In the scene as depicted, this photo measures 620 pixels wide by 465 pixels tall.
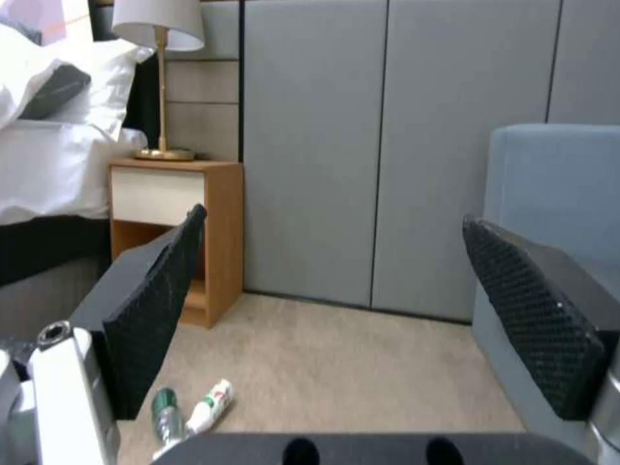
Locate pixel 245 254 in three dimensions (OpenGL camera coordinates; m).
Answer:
(-0.271, -0.070, -1.340)

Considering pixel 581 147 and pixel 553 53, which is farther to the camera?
pixel 553 53

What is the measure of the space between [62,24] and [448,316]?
1.742 metres

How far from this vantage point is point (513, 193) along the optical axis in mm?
887

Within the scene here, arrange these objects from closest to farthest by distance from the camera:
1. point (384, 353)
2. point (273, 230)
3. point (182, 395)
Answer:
point (182, 395) → point (384, 353) → point (273, 230)

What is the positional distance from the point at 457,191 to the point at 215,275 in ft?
2.890

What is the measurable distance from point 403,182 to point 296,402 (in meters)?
0.707

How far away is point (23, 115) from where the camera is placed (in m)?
0.883

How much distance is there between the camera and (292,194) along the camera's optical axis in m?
1.261

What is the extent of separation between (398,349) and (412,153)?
52.2 cm

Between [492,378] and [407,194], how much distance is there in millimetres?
526

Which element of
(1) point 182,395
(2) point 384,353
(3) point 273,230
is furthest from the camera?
(3) point 273,230

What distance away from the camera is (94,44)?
117.9 centimetres

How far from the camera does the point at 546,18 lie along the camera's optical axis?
1.007 meters

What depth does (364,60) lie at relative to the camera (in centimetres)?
113.9

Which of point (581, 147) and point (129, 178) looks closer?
point (581, 147)

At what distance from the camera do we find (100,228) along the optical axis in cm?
112.0

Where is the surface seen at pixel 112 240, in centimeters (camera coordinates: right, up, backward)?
(-69.0, -2.2, -110.4)

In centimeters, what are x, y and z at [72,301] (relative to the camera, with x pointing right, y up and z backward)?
(-78.4, -17.2, -104.2)

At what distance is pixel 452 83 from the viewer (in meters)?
1.094

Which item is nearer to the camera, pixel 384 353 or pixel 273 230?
pixel 384 353

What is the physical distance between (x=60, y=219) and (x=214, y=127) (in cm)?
56.1

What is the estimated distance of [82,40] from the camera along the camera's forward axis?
48.82 inches
